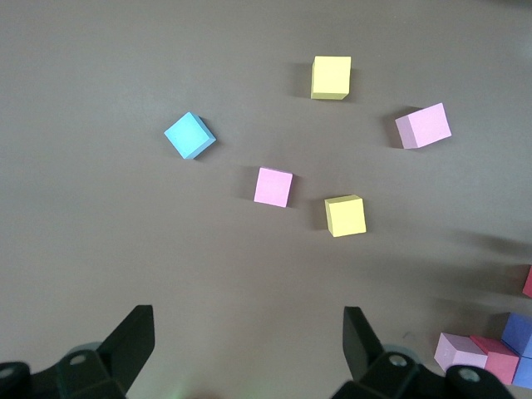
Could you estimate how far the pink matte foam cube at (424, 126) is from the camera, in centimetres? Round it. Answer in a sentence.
The depth is 55 cm.

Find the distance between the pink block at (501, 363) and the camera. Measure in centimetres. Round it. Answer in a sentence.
Its depth is about 62 cm.

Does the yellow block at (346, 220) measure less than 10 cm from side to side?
yes

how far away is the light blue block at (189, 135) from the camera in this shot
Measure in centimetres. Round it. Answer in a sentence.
It's about 57 cm away.

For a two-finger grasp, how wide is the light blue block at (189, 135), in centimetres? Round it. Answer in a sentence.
That'd be about 7 cm.

